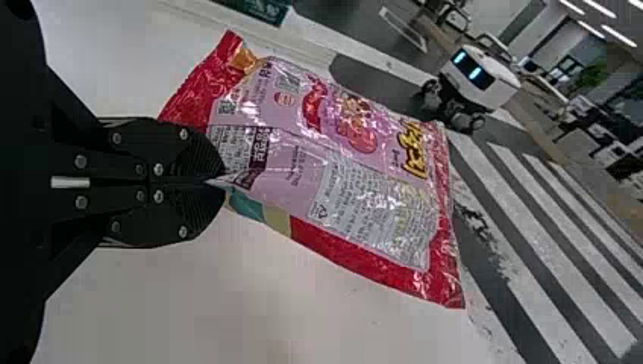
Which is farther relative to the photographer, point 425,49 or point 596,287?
point 425,49

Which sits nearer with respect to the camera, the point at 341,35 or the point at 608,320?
the point at 608,320

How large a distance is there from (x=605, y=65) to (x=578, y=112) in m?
5.36

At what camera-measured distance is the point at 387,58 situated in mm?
4081

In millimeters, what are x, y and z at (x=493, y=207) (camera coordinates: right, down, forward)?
(1389, 220, 2731)

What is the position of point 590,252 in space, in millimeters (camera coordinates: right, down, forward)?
(2623, 715, 3243)

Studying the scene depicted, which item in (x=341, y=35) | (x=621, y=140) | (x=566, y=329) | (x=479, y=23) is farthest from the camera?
(x=479, y=23)

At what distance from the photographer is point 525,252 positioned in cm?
246.9

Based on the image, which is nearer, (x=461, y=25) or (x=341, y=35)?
(x=341, y=35)

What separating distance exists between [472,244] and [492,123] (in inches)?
125.23

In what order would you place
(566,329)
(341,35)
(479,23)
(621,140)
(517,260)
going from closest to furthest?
(566,329) < (517,260) < (341,35) < (621,140) < (479,23)

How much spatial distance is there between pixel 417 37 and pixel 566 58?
28.329ft

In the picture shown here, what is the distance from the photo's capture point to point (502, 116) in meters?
5.54

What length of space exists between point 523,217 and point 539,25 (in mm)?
12473

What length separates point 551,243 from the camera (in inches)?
112.60

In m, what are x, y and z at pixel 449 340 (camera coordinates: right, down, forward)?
(0.162, 0.212, 0.433)

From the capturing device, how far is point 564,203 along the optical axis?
3.94 meters

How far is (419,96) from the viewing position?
12.257 feet

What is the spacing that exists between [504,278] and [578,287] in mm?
1017

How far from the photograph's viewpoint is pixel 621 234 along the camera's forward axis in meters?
4.39

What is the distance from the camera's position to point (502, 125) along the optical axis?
504.4 centimetres

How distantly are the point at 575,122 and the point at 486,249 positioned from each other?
5.75 m

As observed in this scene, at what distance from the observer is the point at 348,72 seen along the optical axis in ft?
9.92
